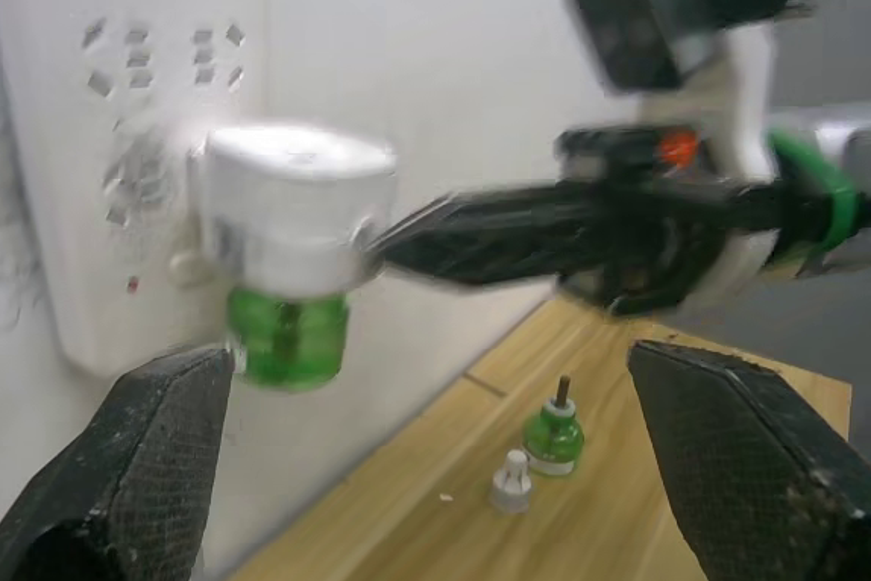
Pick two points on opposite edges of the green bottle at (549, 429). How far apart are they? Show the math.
True size ≈ 3.7 cm
Edge pixels: (524, 436), (577, 423)
Apparent size = √((577 − 524)² + (436 − 423)²) = 55 px
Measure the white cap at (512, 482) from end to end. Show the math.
True size ≈ 4.1 cm
Edge pixels: (507, 513), (518, 449)
Apparent size = √((518 − 507)² + (513 − 449)²) = 65 px
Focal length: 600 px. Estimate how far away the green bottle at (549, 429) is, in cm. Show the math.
Distance from the camera = focal length × true size / apparent size = 600 × 3.7 / 55 = 40.4 cm
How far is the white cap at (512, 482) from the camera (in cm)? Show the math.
Distance from the camera = focal length × true size / apparent size = 600 × 4.1 / 65 = 37.8 cm
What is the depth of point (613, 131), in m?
0.195
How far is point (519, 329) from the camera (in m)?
0.597
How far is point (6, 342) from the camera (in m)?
0.191
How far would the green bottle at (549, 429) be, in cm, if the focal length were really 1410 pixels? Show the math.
Distance from the camera = focal length × true size / apparent size = 1410 × 3.7 / 55 = 94.9 cm
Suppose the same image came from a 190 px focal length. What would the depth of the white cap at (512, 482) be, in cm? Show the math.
Distance from the camera = focal length × true size / apparent size = 190 × 4.1 / 65 = 12.0 cm
